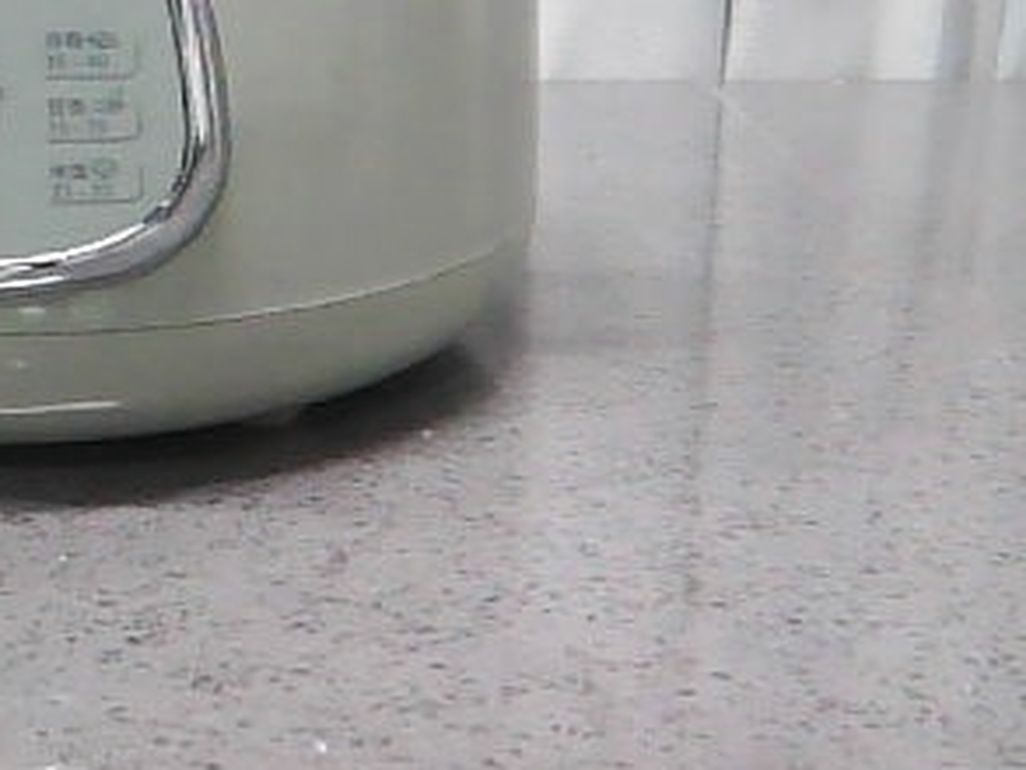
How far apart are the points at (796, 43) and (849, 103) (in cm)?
4.2
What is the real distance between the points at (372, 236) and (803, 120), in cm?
54.9
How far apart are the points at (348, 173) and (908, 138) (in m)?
0.590
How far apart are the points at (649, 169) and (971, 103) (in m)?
0.167
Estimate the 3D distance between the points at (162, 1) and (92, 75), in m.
0.018
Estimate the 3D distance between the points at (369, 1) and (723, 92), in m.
0.538
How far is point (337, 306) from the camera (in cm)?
35.5
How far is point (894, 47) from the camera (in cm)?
84.0
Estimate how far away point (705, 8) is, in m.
0.818
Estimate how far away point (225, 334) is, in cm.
34.3
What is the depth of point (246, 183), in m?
0.334
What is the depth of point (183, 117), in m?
0.317
